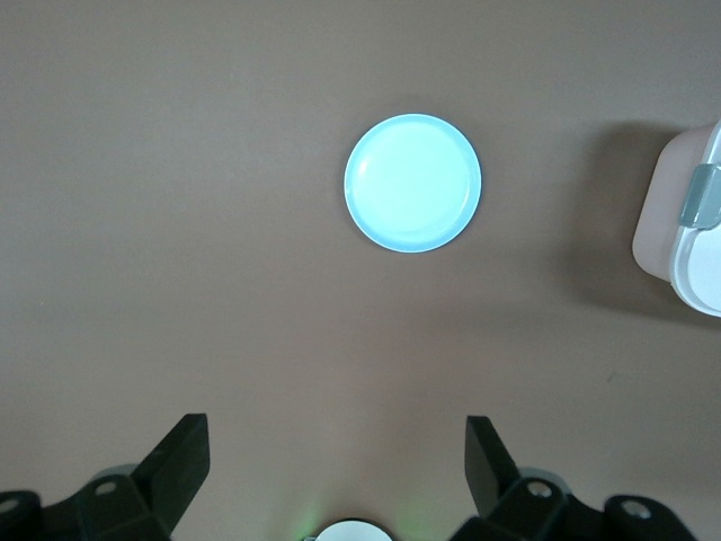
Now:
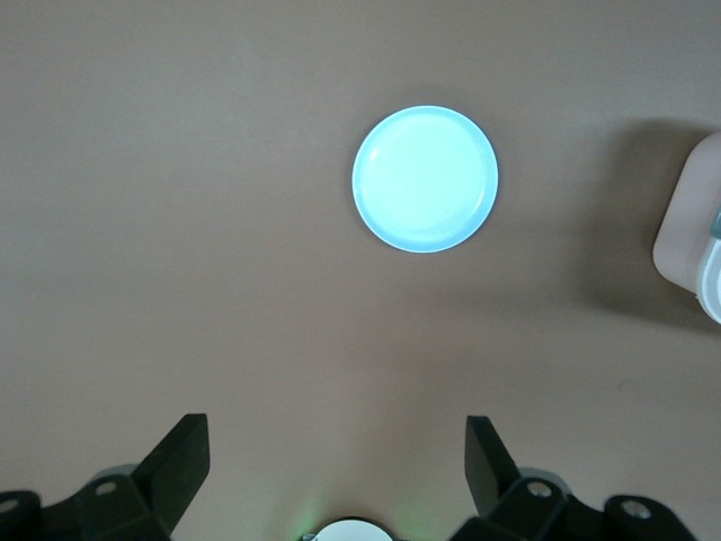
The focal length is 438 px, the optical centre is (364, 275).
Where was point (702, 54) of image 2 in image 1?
[665, 61]
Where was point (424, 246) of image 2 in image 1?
[414, 246]
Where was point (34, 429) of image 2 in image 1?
[39, 437]
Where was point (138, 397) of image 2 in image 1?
[140, 401]
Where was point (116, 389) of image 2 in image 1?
[120, 394]
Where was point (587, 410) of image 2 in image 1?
[579, 404]
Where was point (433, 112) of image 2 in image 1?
[418, 119]
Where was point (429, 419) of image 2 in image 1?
[425, 417]
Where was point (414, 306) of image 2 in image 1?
[406, 304]
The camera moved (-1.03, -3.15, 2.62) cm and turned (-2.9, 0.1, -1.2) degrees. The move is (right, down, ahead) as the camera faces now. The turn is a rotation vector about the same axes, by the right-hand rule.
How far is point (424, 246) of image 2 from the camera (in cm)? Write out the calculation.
Match in image 1: (414, 246)
Lens distortion: small
Without the rotation = (414, 246) rotated by (2.9, -0.1, 1.2) degrees = (414, 225)
Parallax in y = 225 - 246 = -21 px
Pixels from centre = 225 - 275 = -50 px
Depth = (focal length * move down - pixels from centre * move ahead) / parallax = (438 * (-3.15) - (-50) * 2.62) / (-21) = (-1379.7 - (-131)) / (-21) = -1248.7 / (-21) = 59.5 cm
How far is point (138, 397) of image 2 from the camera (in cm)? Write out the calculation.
Match in image 1: (140, 401)
Lens distortion: small
Without the rotation = (140, 401) rotated by (2.9, -0.1, 1.2) degrees = (140, 373)
Parallax in y = 373 - 397 = -24 px
Pixels from centre = 373 - 275 = 98 px
Depth = (focal length * move down - pixels from centre * move ahead) / parallax = (438 * (-3.15) - 98 * 2.62) / (-24) = (-1379.7 - 256.76) / (-24) = -1636.46 / (-24) = 68.2 cm
